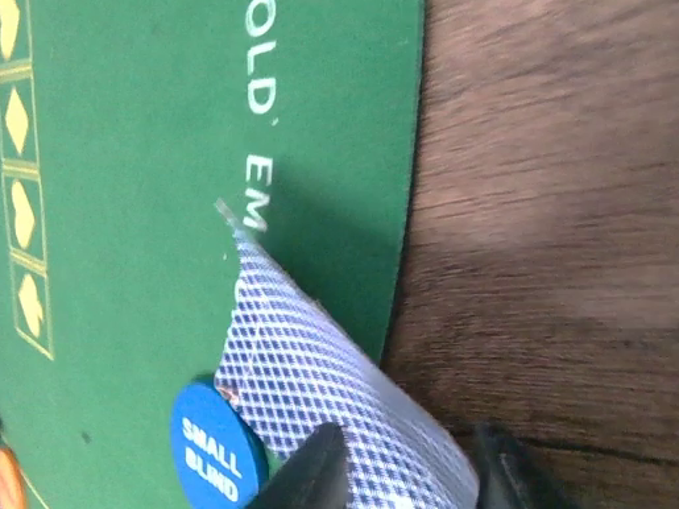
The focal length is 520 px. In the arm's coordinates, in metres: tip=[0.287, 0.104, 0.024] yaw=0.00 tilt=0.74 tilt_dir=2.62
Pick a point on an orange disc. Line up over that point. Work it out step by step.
Orange disc: at (8, 483)
Where the gripper would land: (412, 454)
Offset right in the picture ≈ -0.324 m
Offset up in the picture ≈ -0.119 m
Picture right, in the arm's axes = (cos(yaw), sin(yaw)) = (cos(0.00), sin(0.00)) = (1.000, 0.000)
Picture up, in the arm's axes = (-sin(yaw), cos(yaw)) = (0.000, 1.000)
Move = offset right · picture right + offset up · picture up = -0.324 · (1.000, 0.000) + (-0.119) · (0.000, 1.000) = (-0.324, -0.119) m
Target = tip + move = (0.287, 0.104) + (-0.324, -0.119) = (-0.037, -0.015) m
Length of the move = √((-0.324)² + (-0.119)²) = 0.345 m
Lined up before moving (within 0.02 m)? 0.345 ≥ 0.02, so no
